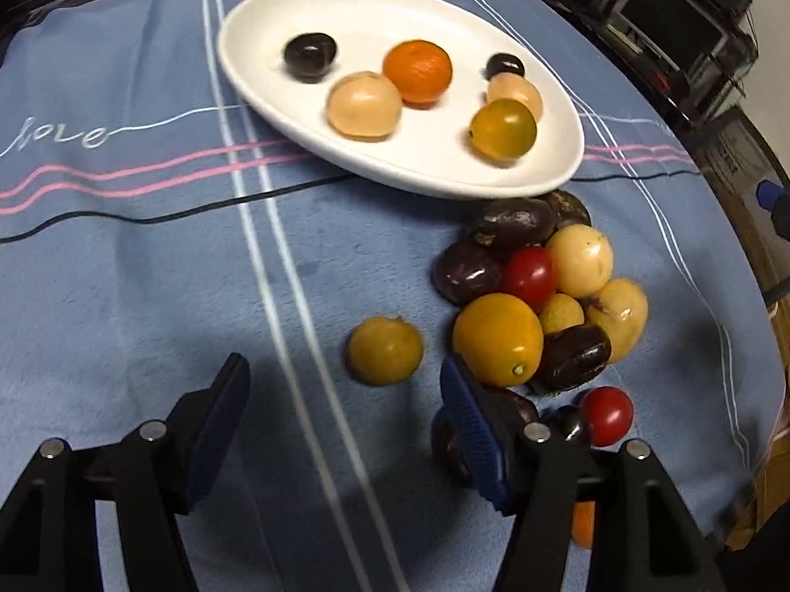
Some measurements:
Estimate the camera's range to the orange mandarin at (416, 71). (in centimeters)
It's about 19.6 cm away.
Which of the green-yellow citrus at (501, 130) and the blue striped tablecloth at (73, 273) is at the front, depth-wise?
The blue striped tablecloth is nearer.
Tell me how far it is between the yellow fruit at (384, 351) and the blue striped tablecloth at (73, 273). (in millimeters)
Roughly 140 mm.
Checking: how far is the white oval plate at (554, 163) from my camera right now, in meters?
I'd estimate 0.197 m.
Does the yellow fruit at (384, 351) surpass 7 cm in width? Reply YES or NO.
NO
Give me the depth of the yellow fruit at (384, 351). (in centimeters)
Looks like 13.2 cm.
